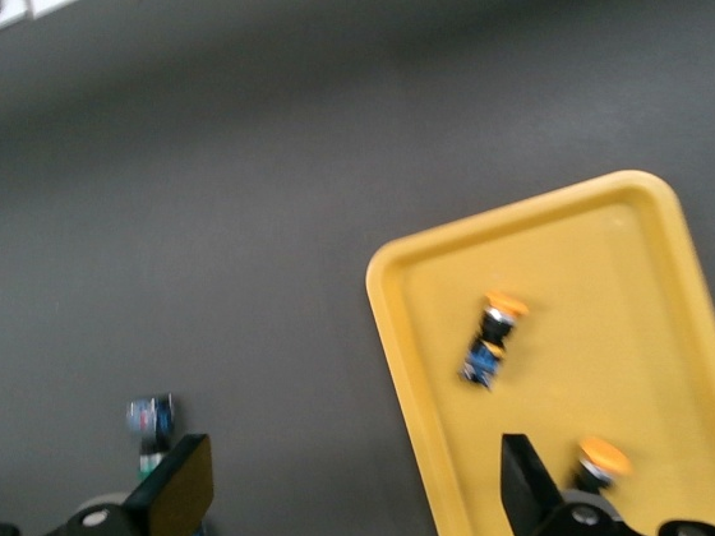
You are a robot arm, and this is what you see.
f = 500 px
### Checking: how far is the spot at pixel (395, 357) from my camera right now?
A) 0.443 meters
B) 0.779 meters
A)

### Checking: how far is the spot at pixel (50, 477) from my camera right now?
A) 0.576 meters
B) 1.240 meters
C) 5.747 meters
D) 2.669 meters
A)

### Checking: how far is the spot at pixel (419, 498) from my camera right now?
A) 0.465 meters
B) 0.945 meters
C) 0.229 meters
A)

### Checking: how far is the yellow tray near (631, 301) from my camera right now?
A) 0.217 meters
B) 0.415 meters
B)

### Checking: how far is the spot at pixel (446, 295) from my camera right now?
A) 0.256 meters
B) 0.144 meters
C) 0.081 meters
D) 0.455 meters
D)

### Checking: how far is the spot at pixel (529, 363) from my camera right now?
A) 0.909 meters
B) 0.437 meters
B)

